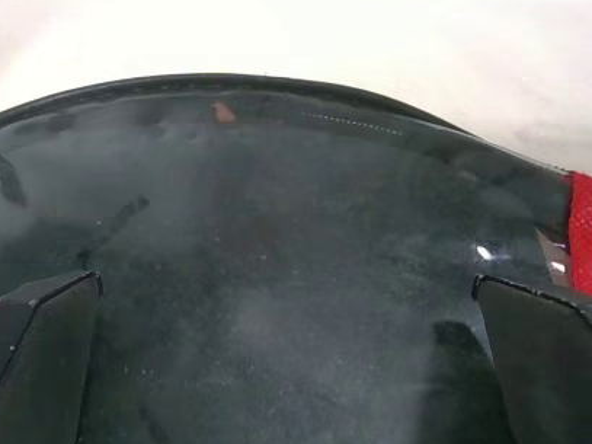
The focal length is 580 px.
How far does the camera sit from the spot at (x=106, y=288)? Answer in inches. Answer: The depth is 4.5 inches.
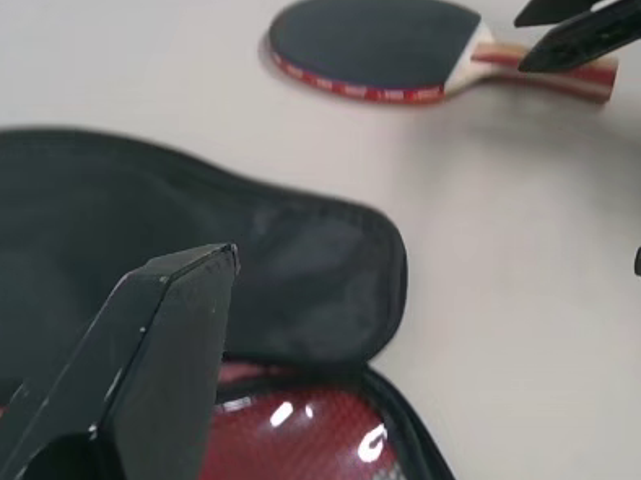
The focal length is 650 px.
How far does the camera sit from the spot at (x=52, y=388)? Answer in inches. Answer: The depth is 2.6 inches.
